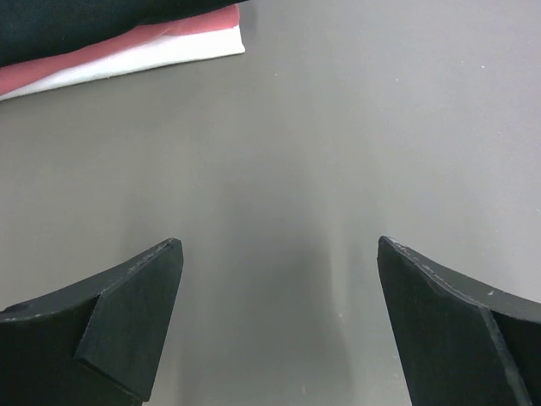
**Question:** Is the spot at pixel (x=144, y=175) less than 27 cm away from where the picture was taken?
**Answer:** Yes

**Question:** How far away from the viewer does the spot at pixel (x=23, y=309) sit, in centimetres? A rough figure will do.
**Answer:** 7 cm

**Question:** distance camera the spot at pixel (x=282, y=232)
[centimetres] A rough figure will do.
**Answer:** 19 cm

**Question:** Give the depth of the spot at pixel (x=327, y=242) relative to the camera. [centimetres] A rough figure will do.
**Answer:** 19 cm

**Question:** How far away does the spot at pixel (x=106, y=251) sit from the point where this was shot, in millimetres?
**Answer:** 188 mm

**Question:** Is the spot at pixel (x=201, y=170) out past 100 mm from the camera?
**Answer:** Yes

